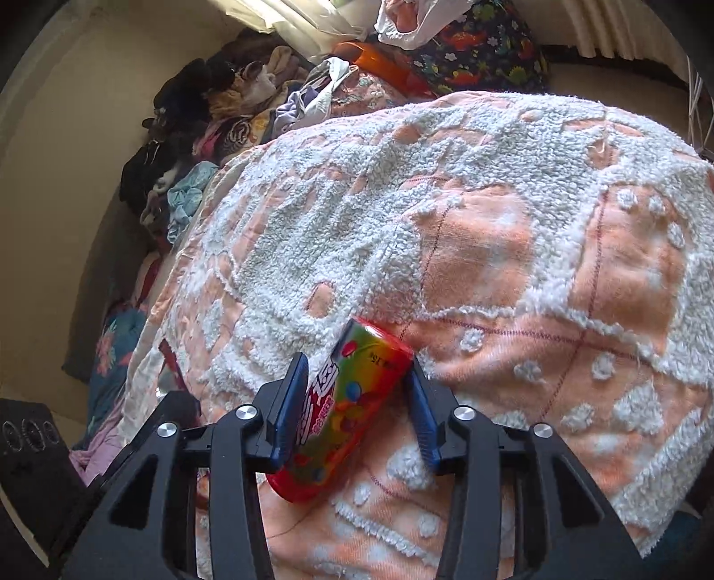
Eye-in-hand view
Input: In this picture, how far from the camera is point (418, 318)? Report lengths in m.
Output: About 0.116 meters.
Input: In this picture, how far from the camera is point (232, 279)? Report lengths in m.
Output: About 0.242 meters.
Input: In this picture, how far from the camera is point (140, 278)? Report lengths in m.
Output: About 1.528 meters.
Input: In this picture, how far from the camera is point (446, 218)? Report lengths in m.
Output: About 0.122 meters.
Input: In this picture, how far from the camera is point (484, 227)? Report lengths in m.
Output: About 0.108 meters.
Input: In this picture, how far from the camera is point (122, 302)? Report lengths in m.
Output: About 1.515 meters.
